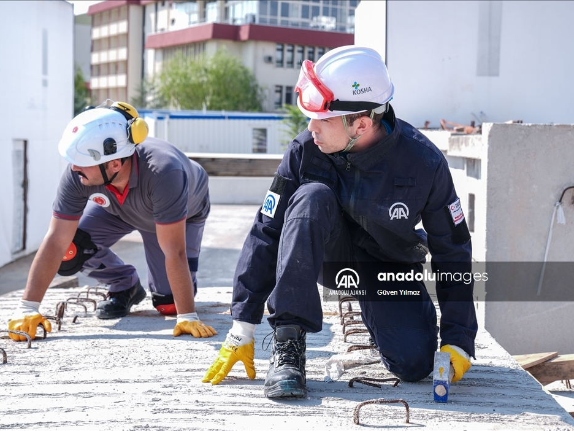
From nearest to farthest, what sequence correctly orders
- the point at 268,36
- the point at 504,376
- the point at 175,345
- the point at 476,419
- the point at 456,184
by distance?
the point at 476,419
the point at 504,376
the point at 175,345
the point at 456,184
the point at 268,36

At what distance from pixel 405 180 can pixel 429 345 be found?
26.1 inches

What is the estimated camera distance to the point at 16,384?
9.16 feet

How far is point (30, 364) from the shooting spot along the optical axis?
305 cm

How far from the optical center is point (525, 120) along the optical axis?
6163 millimetres

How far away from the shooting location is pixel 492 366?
2.90 meters

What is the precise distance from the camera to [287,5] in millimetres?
48414

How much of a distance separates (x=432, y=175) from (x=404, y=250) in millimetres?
398

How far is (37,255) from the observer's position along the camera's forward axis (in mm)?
3554

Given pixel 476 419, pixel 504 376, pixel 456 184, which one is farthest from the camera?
pixel 456 184

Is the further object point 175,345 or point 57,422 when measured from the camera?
point 175,345

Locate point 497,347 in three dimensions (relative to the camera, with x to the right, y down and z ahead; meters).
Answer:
(1.01, 0.63, 3.20)

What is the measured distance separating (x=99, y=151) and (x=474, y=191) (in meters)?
2.30

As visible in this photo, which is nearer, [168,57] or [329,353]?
[329,353]

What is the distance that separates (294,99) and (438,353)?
49860mm

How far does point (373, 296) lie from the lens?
2784 millimetres

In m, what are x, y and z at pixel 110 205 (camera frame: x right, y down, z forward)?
(-1.01, -0.05, 3.77)

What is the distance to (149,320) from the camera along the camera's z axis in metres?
3.90

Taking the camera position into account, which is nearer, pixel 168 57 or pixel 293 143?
pixel 293 143

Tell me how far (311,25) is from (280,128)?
21622 millimetres

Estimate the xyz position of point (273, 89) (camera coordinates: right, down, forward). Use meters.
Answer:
(-1.03, -9.38, 49.33)

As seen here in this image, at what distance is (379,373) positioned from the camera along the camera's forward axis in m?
2.77

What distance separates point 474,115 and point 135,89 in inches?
2055
